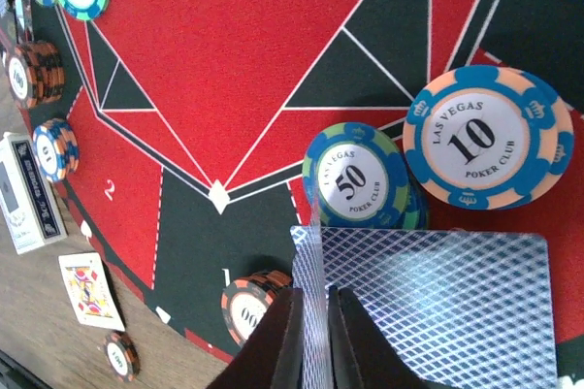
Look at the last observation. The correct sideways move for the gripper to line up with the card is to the left.
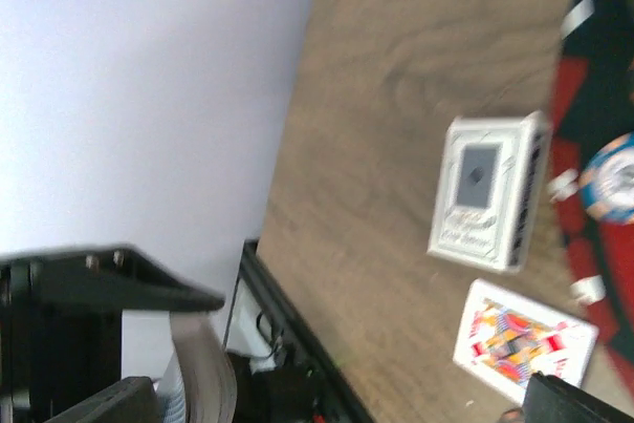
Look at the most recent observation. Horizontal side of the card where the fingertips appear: left
